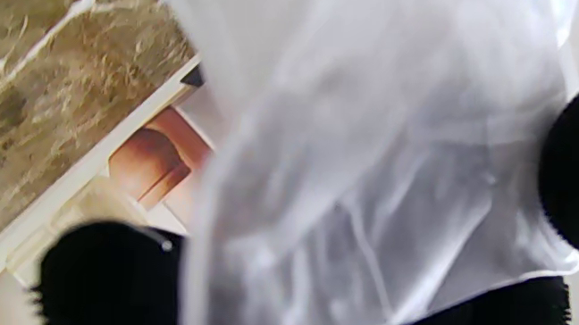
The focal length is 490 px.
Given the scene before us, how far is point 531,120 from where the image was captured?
9.4 cm

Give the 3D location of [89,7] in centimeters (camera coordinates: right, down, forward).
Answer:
(-11.8, -9.3, 34.2)

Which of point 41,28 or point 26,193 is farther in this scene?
point 26,193

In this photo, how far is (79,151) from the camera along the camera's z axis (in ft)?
1.669

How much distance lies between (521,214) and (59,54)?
1.105ft

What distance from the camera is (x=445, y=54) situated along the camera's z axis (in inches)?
3.90

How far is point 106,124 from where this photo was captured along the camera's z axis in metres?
0.500

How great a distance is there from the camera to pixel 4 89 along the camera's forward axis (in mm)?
351

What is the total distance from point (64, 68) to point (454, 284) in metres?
0.348

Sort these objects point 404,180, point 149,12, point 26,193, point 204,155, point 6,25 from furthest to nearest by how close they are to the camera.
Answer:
point 204,155, point 26,193, point 149,12, point 6,25, point 404,180

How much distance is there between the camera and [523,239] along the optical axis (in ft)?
0.299

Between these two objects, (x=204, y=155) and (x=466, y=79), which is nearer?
(x=466, y=79)

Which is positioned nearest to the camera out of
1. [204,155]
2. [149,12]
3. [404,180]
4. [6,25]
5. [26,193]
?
[404,180]

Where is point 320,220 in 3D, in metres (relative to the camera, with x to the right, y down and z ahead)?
(0.006, 0.011, 0.092)

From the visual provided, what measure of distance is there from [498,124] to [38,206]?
1.782 feet

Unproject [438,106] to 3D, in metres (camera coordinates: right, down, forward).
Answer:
(0.030, -0.011, 0.097)

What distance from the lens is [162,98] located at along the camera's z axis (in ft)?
1.779

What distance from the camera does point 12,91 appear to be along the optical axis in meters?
0.356

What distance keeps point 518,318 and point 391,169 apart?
0.138ft

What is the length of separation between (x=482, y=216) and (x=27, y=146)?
0.412m

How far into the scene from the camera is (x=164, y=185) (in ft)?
1.921

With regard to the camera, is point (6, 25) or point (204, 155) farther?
point (204, 155)

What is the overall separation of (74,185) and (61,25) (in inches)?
10.69
